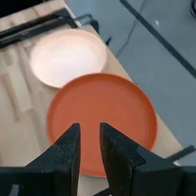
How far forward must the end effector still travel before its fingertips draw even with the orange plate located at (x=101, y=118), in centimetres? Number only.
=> 20.0
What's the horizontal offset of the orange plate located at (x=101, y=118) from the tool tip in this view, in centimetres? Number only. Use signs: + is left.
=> -3.8
